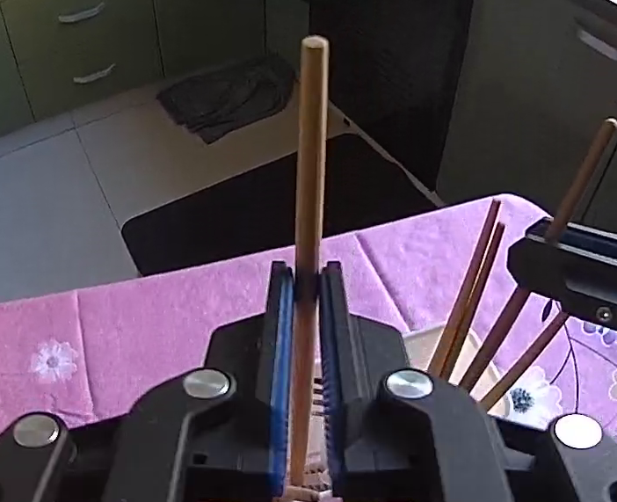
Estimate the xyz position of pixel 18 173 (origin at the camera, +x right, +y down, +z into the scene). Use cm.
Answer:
(-94.2, -21.7, 157.0)

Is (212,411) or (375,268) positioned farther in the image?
(375,268)

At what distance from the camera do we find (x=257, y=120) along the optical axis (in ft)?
5.760

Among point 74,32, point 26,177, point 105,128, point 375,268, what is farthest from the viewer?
point 105,128

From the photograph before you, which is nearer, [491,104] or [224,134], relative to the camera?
[491,104]

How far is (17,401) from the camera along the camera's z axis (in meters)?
0.389

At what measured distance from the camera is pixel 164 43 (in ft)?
5.445

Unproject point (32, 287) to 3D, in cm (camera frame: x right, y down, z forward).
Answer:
(-73.1, 12.2, 131.3)

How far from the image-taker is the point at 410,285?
473 millimetres

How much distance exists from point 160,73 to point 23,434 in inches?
72.54

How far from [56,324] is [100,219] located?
1108 millimetres

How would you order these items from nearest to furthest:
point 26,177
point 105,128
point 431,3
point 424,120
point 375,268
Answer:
point 375,268
point 431,3
point 424,120
point 26,177
point 105,128

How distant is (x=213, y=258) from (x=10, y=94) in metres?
0.852

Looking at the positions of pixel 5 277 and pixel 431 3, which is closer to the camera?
pixel 431 3

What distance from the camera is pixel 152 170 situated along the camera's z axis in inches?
63.13

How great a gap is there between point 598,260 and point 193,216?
4.613 ft

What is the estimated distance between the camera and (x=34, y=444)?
0.068 meters

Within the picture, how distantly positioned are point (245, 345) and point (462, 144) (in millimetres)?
1222

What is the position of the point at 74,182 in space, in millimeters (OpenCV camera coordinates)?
(-725, -191, 1556)

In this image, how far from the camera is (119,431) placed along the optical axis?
0.243 ft

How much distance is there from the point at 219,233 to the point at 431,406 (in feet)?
4.576

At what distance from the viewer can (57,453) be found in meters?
0.068

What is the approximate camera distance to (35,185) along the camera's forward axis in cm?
153.9
